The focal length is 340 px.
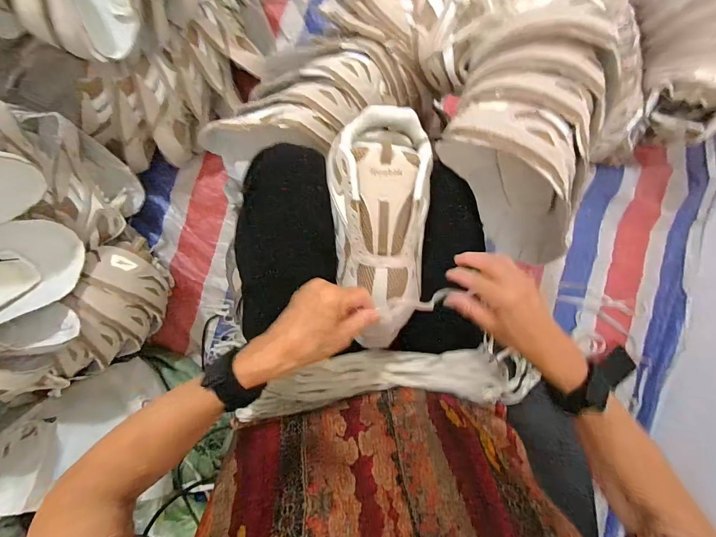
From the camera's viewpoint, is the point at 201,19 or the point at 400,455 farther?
the point at 201,19

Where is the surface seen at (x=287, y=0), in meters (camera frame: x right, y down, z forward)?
(-0.154, -0.586, 0.737)

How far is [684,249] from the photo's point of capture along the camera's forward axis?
77.0 centimetres

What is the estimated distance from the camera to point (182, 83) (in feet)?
2.028

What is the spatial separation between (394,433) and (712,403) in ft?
2.634

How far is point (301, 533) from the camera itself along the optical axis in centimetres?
22.4

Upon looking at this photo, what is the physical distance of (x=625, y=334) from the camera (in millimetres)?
765

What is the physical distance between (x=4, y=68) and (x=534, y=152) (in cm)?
86.4

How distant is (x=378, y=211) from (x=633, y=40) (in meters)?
0.669

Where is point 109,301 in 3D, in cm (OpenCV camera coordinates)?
(-39.3, 5.3, 54.1)

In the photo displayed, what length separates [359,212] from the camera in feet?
1.232

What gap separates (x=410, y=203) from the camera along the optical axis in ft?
1.219

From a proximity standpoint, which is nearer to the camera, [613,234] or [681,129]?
[681,129]

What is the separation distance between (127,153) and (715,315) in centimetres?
117.8

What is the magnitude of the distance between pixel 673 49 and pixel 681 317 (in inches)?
21.31

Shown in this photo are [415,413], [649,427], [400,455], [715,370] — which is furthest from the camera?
[649,427]

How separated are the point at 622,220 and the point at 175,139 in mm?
960

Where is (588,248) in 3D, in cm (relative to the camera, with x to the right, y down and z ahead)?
(51.2, -4.6, 76.5)

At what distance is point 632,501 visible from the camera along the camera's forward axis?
315 mm

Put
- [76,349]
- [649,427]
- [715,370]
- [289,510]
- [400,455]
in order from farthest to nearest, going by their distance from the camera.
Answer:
[649,427] → [715,370] → [76,349] → [400,455] → [289,510]

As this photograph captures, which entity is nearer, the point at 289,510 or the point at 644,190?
the point at 289,510

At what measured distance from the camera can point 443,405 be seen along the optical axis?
0.367 metres

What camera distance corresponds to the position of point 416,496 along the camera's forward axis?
262 mm
